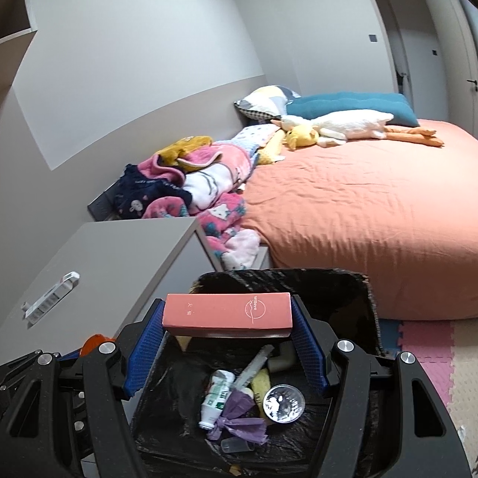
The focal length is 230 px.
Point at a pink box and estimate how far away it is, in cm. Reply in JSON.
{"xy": [227, 311], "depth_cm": 10.7}
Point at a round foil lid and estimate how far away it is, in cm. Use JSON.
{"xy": [283, 399], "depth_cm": 35.6}
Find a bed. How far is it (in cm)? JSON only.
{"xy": [393, 216], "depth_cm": 62.9}
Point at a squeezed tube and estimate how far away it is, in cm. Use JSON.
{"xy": [216, 397], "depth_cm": 38.9}
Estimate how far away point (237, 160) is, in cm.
96.1
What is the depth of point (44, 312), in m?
0.358
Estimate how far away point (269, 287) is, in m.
0.396
